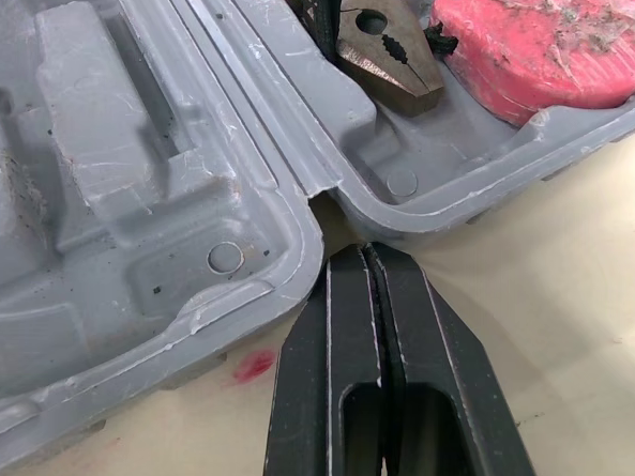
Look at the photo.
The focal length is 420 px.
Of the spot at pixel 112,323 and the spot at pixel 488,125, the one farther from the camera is the spot at pixel 488,125.
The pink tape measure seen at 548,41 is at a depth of 103 millimetres.
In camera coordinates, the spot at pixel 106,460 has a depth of 90 millimetres.
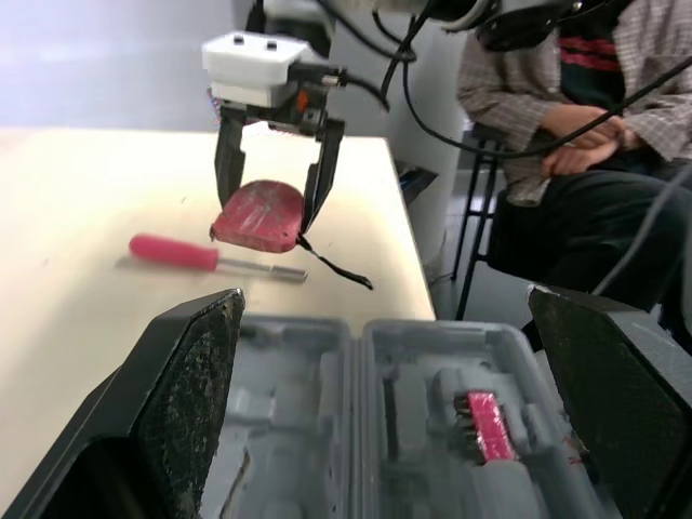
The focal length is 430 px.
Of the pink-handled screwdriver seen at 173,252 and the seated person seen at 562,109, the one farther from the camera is the seated person.
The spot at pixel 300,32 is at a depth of 279 millimetres.
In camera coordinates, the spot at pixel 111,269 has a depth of 390 millimetres.
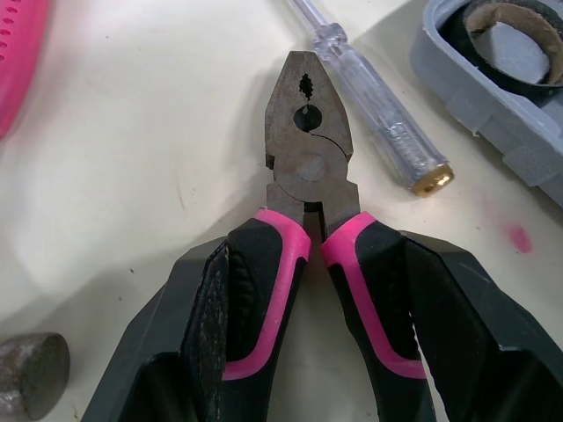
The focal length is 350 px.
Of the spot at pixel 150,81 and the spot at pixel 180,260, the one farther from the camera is the spot at pixel 150,81.
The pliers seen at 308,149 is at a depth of 109 millimetres.
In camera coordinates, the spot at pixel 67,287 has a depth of 97 millimetres.
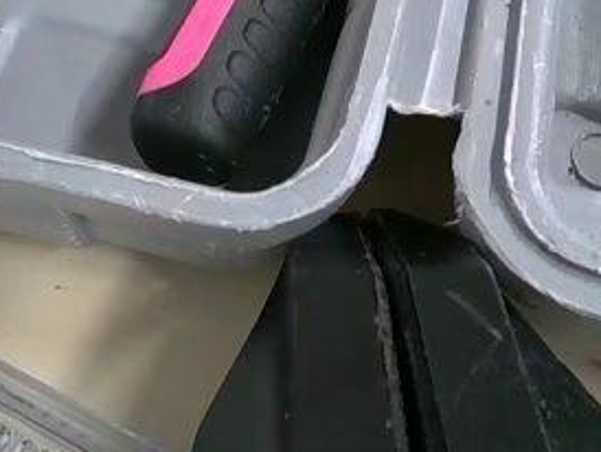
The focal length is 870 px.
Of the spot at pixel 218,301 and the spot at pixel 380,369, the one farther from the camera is the spot at pixel 218,301.
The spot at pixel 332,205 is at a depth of 75 millimetres.
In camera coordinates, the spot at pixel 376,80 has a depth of 80 millimetres.
